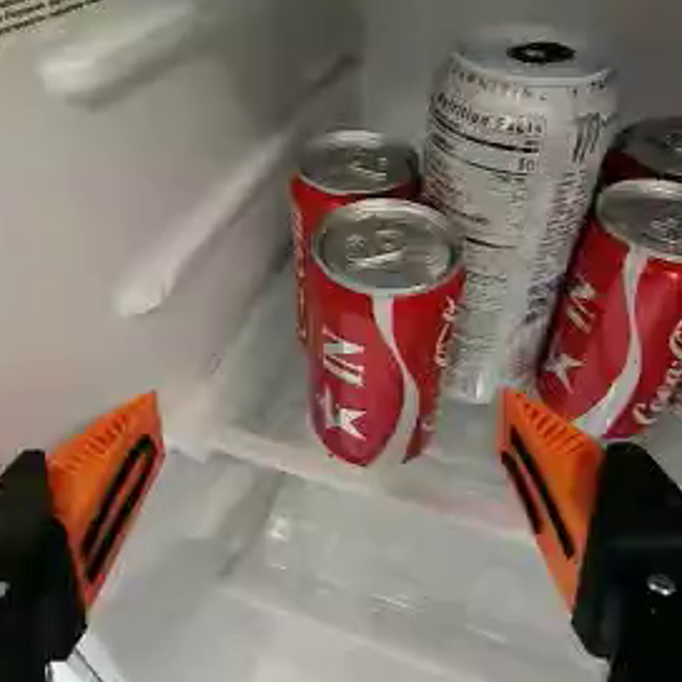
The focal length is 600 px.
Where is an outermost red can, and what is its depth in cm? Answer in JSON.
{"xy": [387, 259], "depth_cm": 20.5}
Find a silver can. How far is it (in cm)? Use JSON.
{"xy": [520, 104], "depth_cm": 19.5}
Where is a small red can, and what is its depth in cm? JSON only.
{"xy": [660, 254], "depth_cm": 20.9}
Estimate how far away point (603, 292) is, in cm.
22.8
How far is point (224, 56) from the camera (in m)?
0.25
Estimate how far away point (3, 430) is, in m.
0.18
